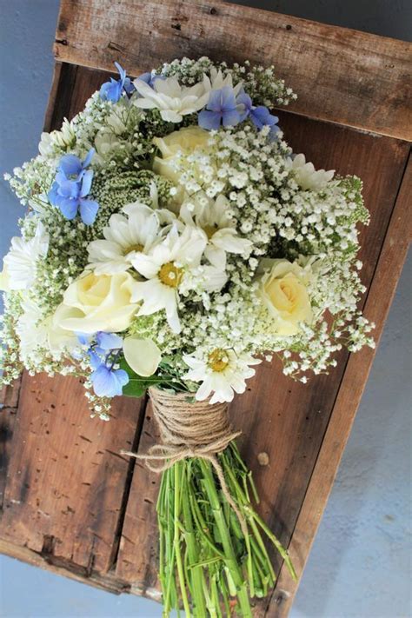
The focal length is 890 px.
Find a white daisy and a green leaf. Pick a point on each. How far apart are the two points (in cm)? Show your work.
White daisy: at (168, 272), depth ≈ 63.9 cm
Green leaf: at (136, 381), depth ≈ 76.5 cm
Offset across the image ≈ 9.4 cm
Depth offset = 76.5 - 63.9 = 12.6 cm
Distance = √(offset across the image² + depth offset²) = √(9.4² + 12.6²) = 15.7 cm
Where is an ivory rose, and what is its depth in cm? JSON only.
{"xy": [97, 303], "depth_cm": 63.6}
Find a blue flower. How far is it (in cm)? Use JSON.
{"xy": [74, 189], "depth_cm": 65.4}
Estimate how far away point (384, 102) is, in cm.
82.0
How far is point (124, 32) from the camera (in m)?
0.834
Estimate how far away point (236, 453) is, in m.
0.905
